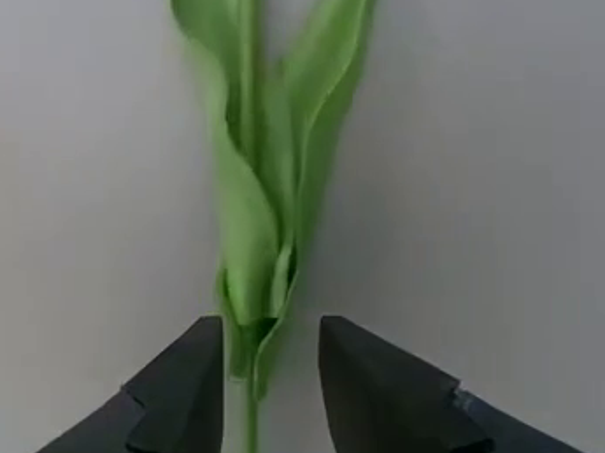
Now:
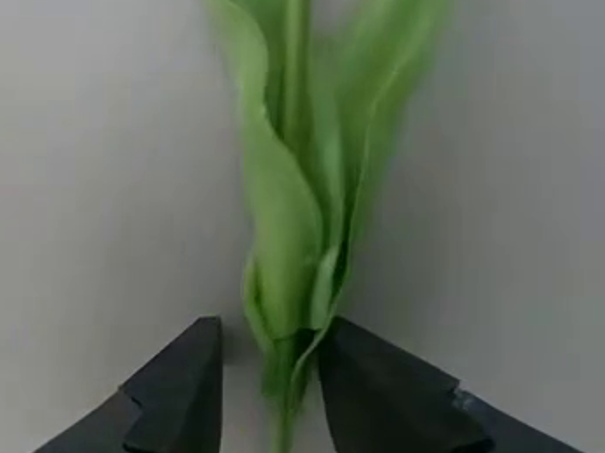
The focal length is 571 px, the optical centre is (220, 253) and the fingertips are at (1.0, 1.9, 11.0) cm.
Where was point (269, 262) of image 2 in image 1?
[233, 259]
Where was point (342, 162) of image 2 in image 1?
[293, 170]
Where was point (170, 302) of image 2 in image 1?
[158, 301]
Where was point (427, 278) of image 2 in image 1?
[378, 269]
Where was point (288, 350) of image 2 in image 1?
[251, 337]
